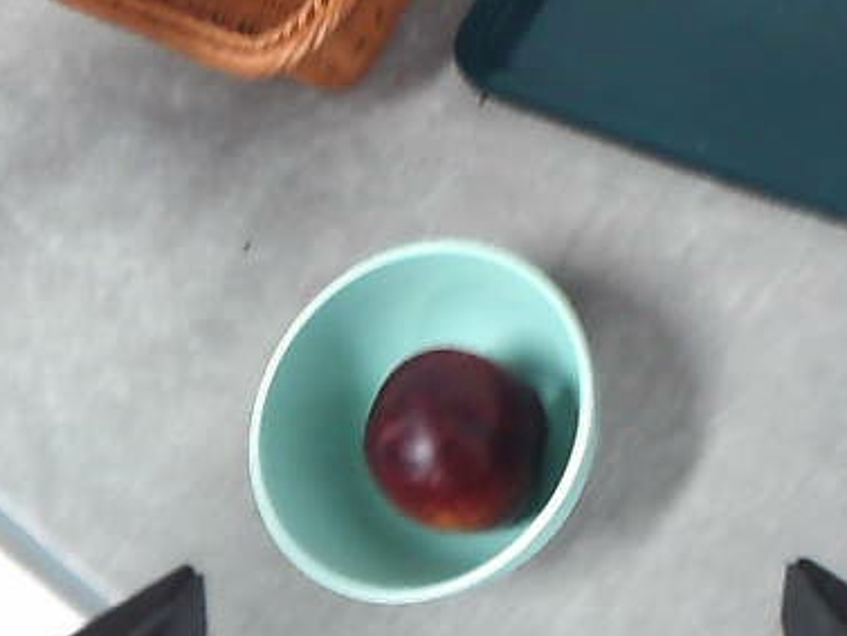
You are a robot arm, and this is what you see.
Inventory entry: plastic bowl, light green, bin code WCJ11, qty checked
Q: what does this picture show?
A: It's a top-down view of a round, dark red fruit in a light green bowl, with parts of a basket and a tray nearby.
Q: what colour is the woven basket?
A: It's orange-brown.
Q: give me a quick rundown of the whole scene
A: A mint-green bowl holding a round, dark red fruit sits on a mottled grey surface. Part of an orange-brown woven basket shows at the top left, and the corner of a dark teal tray is at the top right. Dark gripper tips poke in at the bottom left and bottom right.
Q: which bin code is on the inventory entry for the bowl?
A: Bin code WCJ11
Q: Report fingertip-to-broad flat rectangle seen at 836,19 range.
A: 31.8 centimeters.
